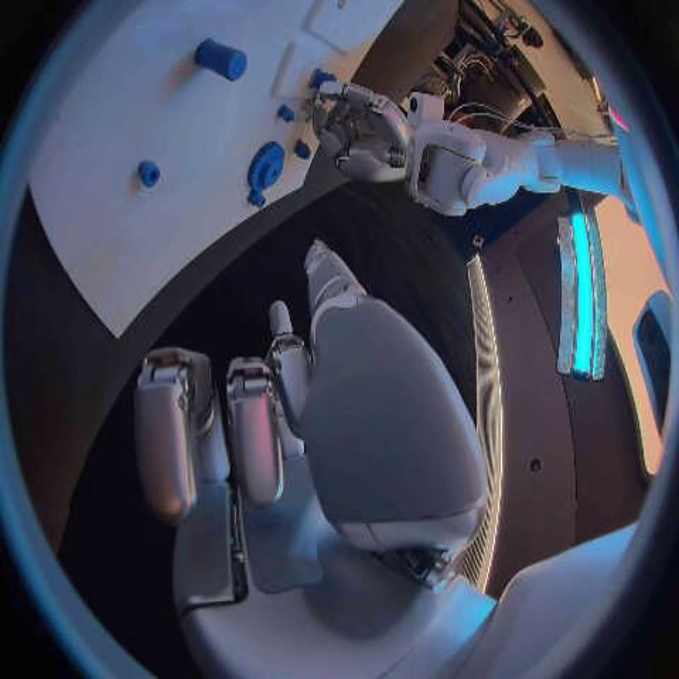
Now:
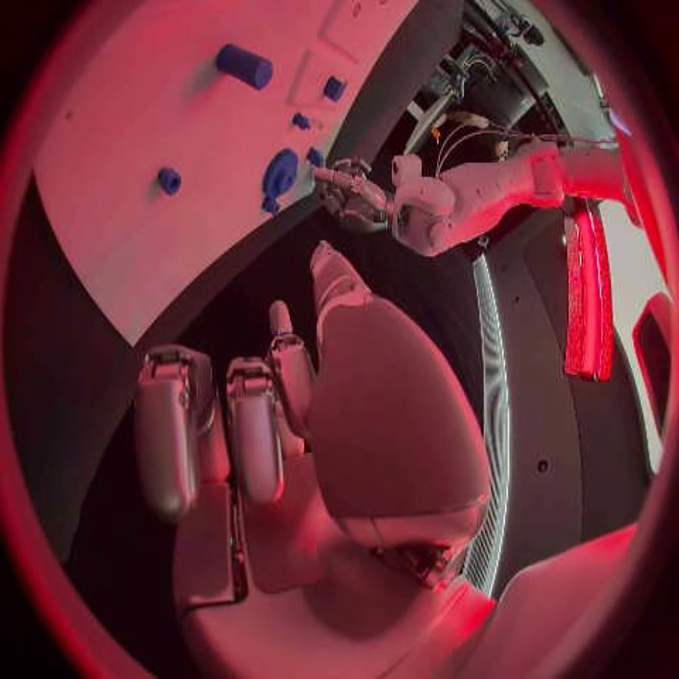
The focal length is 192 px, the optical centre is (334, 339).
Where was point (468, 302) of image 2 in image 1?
[462, 301]
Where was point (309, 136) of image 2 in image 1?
[295, 129]
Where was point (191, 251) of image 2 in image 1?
[176, 242]
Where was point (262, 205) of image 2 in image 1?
[248, 199]
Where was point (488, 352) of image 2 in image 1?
[482, 349]
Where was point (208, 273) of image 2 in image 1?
[195, 266]
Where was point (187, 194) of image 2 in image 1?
[168, 187]
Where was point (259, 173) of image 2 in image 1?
[244, 166]
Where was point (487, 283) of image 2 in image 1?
[481, 283]
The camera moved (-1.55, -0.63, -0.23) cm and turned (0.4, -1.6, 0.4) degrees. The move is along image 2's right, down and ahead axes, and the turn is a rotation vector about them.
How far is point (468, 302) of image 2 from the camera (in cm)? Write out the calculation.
Match in image 1: (462, 301)
Lens distortion: too large to triangulate
Estimated depth: about 173.9 cm
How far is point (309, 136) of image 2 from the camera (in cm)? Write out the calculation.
Match in image 1: (295, 129)
Lens distortion: too large to triangulate
Estimated depth: about 21.4 cm
